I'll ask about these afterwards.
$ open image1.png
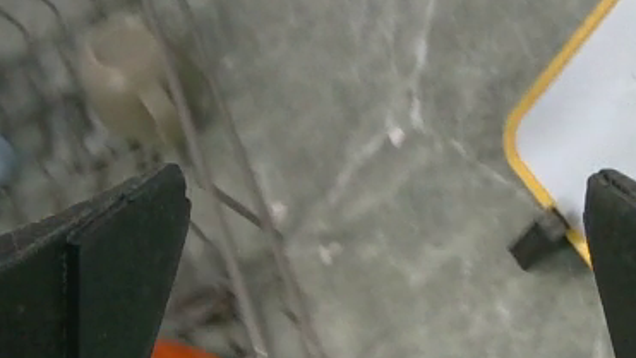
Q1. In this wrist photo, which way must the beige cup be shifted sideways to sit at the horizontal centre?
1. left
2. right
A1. 2

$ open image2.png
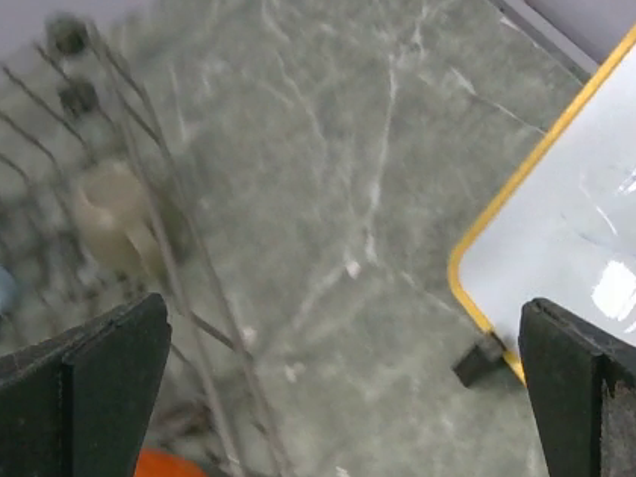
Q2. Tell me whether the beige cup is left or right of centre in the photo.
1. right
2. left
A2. 2

